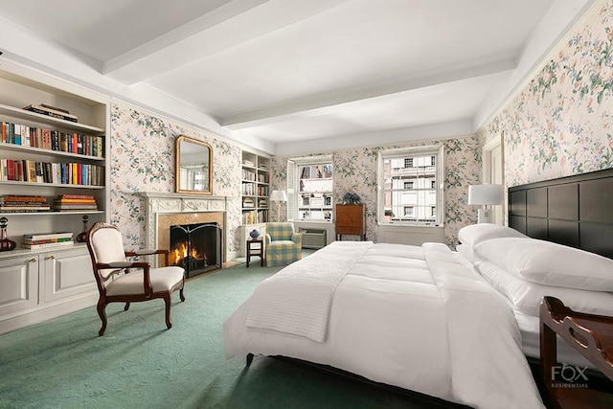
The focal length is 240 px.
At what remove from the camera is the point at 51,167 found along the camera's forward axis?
247 cm

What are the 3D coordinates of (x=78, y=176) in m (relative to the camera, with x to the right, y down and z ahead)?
(-2.56, -0.31, 2.67)

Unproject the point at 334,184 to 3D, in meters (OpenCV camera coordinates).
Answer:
(0.67, -0.48, 5.65)

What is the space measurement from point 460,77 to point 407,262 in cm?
223

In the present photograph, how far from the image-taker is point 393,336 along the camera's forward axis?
4.13 ft

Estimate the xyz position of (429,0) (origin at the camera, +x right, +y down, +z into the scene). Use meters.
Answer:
(0.94, -1.56, 1.82)

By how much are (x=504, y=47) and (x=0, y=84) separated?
4.91m

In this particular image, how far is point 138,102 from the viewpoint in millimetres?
3107

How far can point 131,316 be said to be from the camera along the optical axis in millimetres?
2393

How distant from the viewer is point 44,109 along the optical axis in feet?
7.92

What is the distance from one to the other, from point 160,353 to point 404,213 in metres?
4.89

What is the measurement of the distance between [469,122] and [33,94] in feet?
20.2

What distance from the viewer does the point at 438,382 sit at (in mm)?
1169

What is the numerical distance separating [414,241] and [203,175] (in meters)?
4.31

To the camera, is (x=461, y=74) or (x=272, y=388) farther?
(x=461, y=74)

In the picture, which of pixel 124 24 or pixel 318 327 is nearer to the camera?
pixel 318 327

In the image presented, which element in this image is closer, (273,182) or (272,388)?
(272,388)

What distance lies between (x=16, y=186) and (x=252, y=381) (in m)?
2.99

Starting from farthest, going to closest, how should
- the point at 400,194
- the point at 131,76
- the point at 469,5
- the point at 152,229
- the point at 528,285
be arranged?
the point at 400,194 → the point at 152,229 → the point at 131,76 → the point at 469,5 → the point at 528,285

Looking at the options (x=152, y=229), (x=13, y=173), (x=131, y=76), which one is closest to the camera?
(x=13, y=173)

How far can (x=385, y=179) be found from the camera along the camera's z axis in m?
5.40

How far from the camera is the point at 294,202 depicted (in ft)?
20.8

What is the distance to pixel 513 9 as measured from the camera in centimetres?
190
